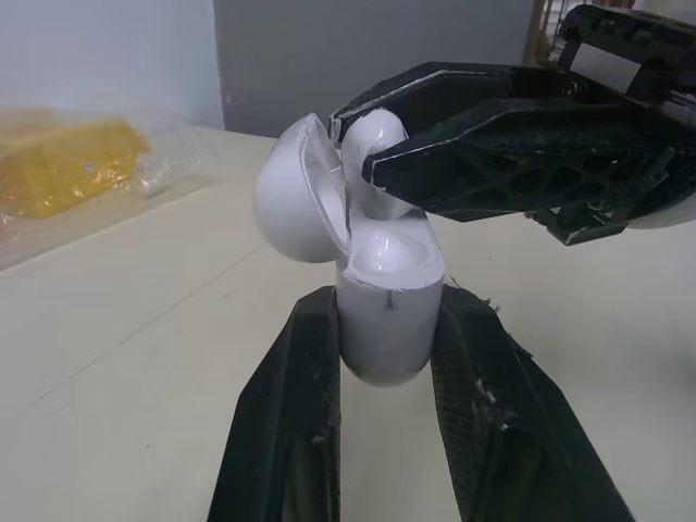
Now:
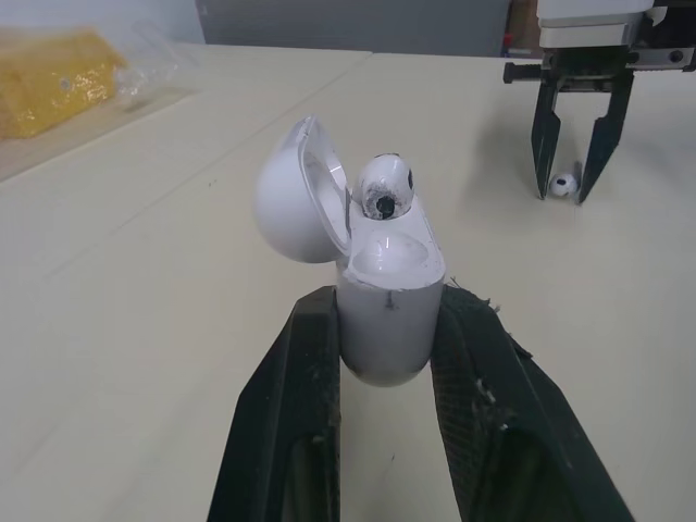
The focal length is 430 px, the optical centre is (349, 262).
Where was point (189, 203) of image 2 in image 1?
[199, 299]
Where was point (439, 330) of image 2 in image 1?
on the gripper
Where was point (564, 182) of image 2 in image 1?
moved
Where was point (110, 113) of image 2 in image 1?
[129, 200]
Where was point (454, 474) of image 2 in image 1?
on the gripper
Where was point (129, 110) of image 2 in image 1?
[148, 197]
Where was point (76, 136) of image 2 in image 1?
[94, 221]
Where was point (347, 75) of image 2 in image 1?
hidden
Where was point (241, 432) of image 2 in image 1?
on the gripper
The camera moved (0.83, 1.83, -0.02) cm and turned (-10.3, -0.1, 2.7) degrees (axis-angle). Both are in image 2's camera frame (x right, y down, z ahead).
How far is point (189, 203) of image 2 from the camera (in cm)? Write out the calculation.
Match in image 1: (199, 299)
Lens distortion: small
Without the rotation = (199, 299) rotated by (10.3, 0.1, -2.7) degrees = (200, 229)
Shift in y = 229 - 203 = 26 px
Pixels from centre = 229 - 262 = -33 px
Depth = (focal length · move down - pixels from centre · move ahead) / shift = (430 · 1.83 - (-33) · (-0.02)) / 26 = (786.9 - 0.66) / 26 = 786.24 / 26 = 30.2 cm
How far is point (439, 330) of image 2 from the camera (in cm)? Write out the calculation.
Match in image 1: it moves with the camera, so can't triangulate
Depth ≈ 8.1 cm
